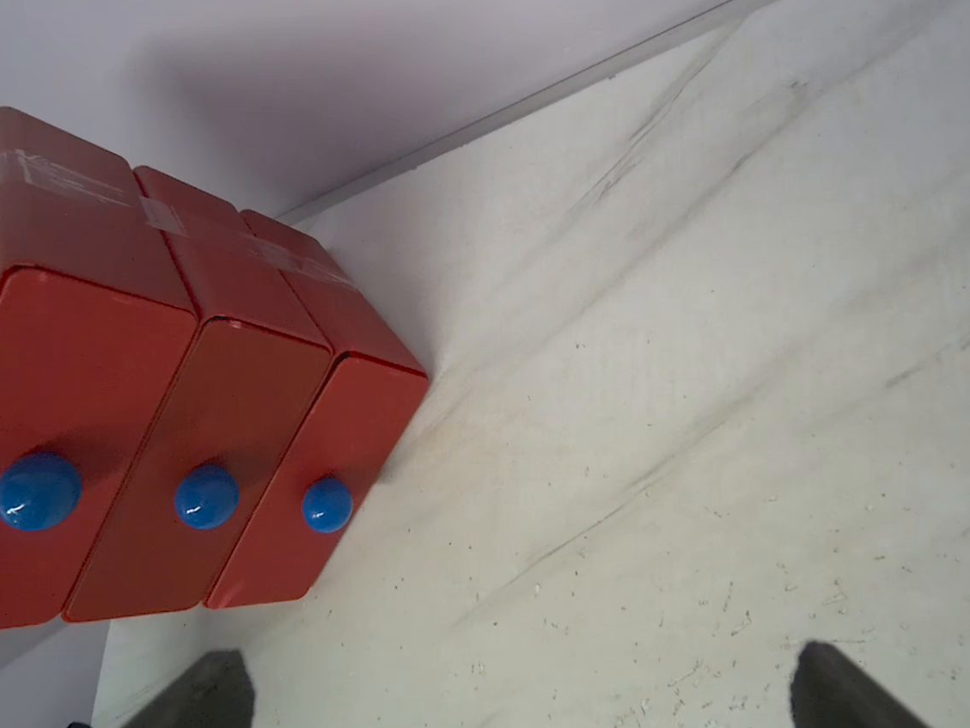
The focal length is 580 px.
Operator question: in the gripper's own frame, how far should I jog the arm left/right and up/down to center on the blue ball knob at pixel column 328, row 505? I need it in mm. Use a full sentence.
In the end effector's frame, pointing the fingers straight at the blue ball knob at pixel column 328, row 505 calls for a shift of 115 mm to the left and 153 mm down.
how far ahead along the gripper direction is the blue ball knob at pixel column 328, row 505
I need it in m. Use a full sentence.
The along-axis distance from the fingertips to the blue ball knob at pixel column 328, row 505 works out to 0.217 m.
